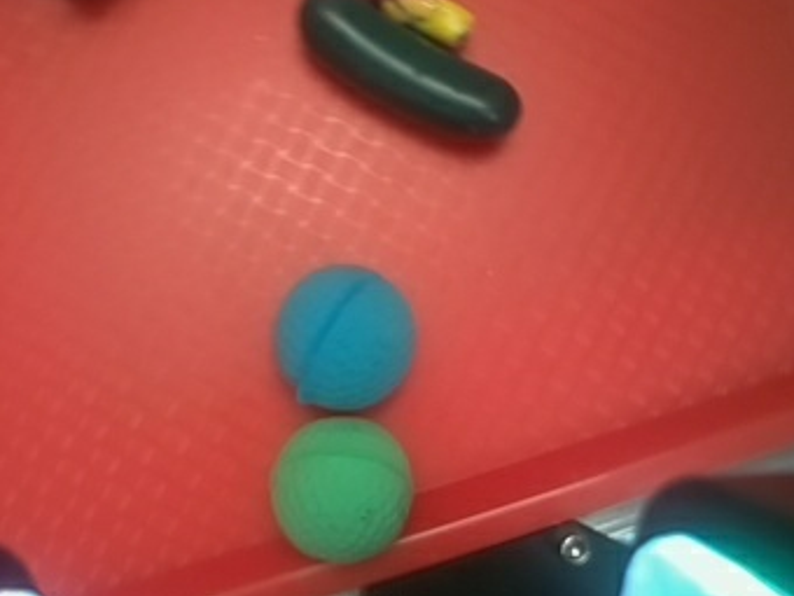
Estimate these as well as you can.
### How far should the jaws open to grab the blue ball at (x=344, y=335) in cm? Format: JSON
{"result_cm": 3.8}

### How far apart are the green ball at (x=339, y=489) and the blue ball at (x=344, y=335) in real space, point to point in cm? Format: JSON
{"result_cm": 4.1}

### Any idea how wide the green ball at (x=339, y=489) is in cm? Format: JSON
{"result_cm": 3.8}

